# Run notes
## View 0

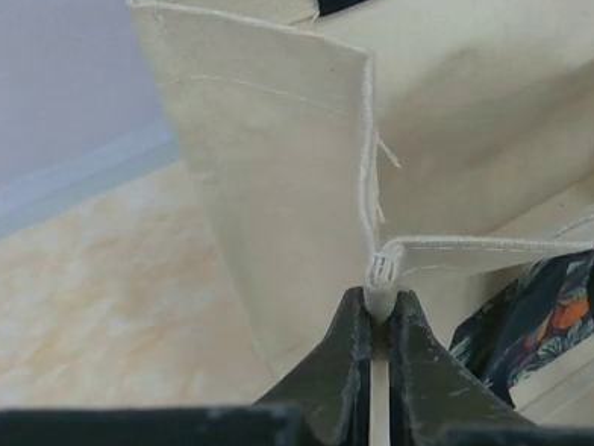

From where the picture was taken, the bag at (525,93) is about 29.5 cm away.
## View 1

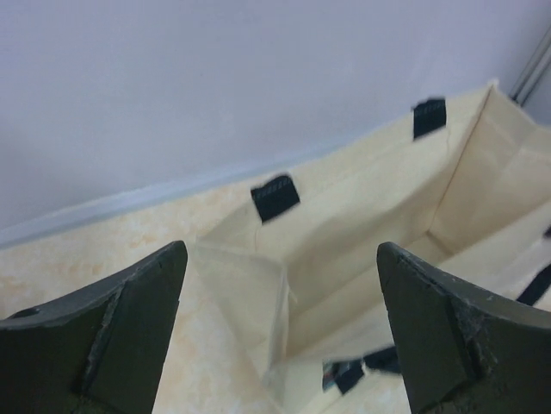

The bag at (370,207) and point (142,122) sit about 35.4 cm from each other.
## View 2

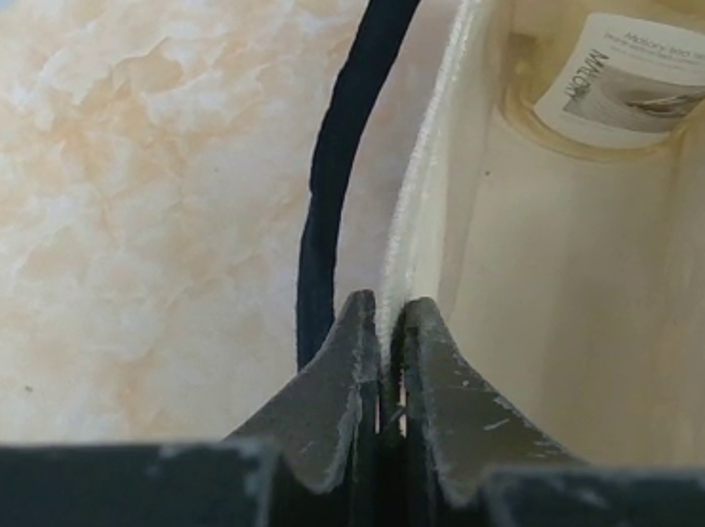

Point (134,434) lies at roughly 35.6 cm from the camera.
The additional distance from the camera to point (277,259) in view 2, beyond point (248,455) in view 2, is 34.1 cm.
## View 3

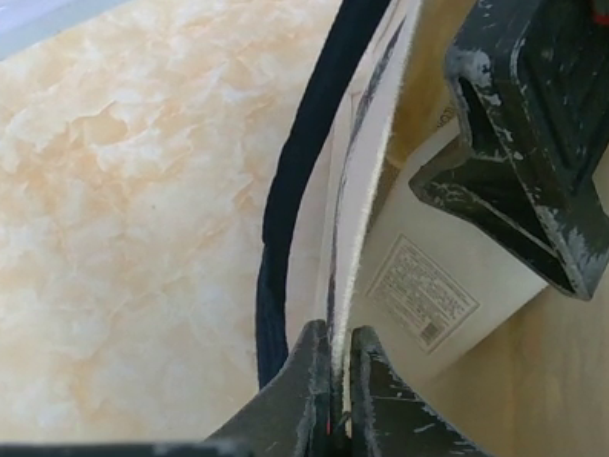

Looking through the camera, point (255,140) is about 41.7 cm away.
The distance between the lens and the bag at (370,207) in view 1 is 35.4 cm.
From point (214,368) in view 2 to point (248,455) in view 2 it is 33.6 cm.
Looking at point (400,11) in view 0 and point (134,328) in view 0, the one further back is point (134,328) in view 0.
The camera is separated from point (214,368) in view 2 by 36.4 cm.
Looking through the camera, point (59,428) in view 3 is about 33.8 cm away.
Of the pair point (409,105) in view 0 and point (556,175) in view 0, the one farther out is point (556,175) in view 0.
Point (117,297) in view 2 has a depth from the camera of 37.0 cm.
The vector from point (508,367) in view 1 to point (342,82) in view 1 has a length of 55.3 cm.
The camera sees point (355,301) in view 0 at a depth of 13.4 cm.
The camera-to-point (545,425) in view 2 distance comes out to 35.8 cm.
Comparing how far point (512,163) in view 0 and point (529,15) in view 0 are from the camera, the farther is point (512,163) in view 0.
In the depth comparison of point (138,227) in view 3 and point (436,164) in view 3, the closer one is point (436,164) in view 3.
